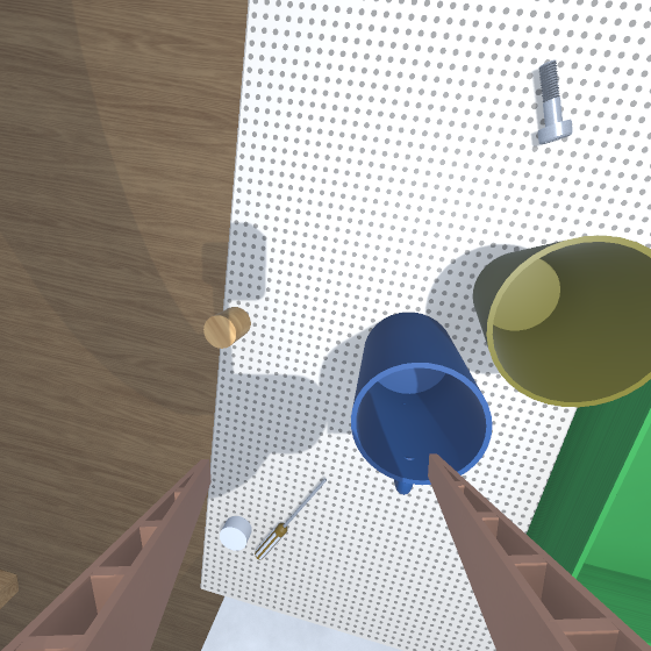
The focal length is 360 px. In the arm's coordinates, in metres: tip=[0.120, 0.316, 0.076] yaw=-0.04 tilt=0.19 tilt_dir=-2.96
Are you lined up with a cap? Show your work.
Cap: pixel (235, 533)
Going straight down, the gripper lands at: (356, 337)
Gap right in the picture ≈ -0.121 m
Gap up in the picture ≈ -0.213 m
Picture right, in the arm's axes = (cos(yaw), sin(yaw)) = (cos(-0.04), sin(-0.04)) = (0.999, -0.040)
Picture up, in the arm's axes = (-sin(yaw), cos(yaw)) = (0.040, 0.999)
Move = gap right · picture right + gap up · picture up = -0.121 · (0.999, -0.040) + (-0.213) · (0.040, 0.999) = (-0.129, -0.208) m
New position = tip + move = (0.120, 0.316) + (-0.129, -0.208) = (-0.009, 0.108) m
Length of the move = √((-0.129)² + (-0.208)²) = 0.245 m
Lined up (within 0.02 m)? 0.245 ≥ 0.02, so no
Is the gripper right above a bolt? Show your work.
Bolt: pixel (552, 106)
Going straight down, the gripper lands at: (356, 337)
Gap right in the picture ≈ 0.124 m
Gap up in the picture ≈ 0.165 m
Picture right, in the arm's axes = (cos(yaw), sin(yaw)) = (cos(-0.04), sin(-0.04)) = (0.999, -0.040)
Picture up, in the arm's axes = (-sin(yaw), cos(yaw)) = (0.040, 0.999)
Move = gap right · picture right + gap up · picture up = 0.124 · (0.999, -0.040) + 0.165 · (0.040, 0.999) = (0.130, 0.160) m
New position = tip + move = (0.120, 0.316) + (0.130, 0.160) = (0.250, 0.476) m
Length of the move = √(0.130² + 0.160²) = 0.206 m
Lined up (within 0.02 m)? 0.206 ≥ 0.02, so no
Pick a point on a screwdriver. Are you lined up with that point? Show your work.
Screwdriver: pixel (280, 529)
Going straight down, the gripper lands at: (356, 337)
Gap right in the picture ≈ -0.073 m
Gap up in the picture ≈ -0.206 m
Picture right, in the arm's axes = (cos(yaw), sin(yaw)) = (cos(-0.04), sin(-0.04)) = (0.999, -0.040)
Picture up, in the arm's axes = (-sin(yaw), cos(yaw)) = (0.040, 0.999)
Move = gap right · picture right + gap up · picture up = -0.073 · (0.999, -0.040) + (-0.206) · (0.040, 0.999) = (-0.081, -0.203) m
New position = tip + move = (0.120, 0.316) + (-0.081, -0.203) = (0.039, 0.113) m
Length of the move = √((-0.081)² + (-0.203)²) = 0.219 m
Lined up (within 0.02 m)? 0.219 ≥ 0.02, so no
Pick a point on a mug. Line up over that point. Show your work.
Mug: pixel (416, 402)
Going straight down, the gripper lands at: (356, 337)
Gap right in the picture ≈ 0.052 m
Gap up in the picture ≈ -0.047 m
Picture right, in the arm's axes = (cos(yaw), sin(yaw)) = (cos(-0.04), sin(-0.04)) = (0.999, -0.040)
Picture up, in the arm's axes = (-sin(yaw), cos(yaw)) = (0.040, 0.999)
Move = gap right · picture right + gap up · picture up = 0.052 · (0.999, -0.040) + (-0.047) · (0.040, 0.999) = (0.050, -0.049) m
New position = tip + move = (0.120, 0.316) + (0.050, -0.049) = (0.170, 0.267) m
Length of the move = √(0.050² + (-0.049)²) = 0.070 m
Lined up before moving (within 0.02 m)? 0.070 ≥ 0.02, so no
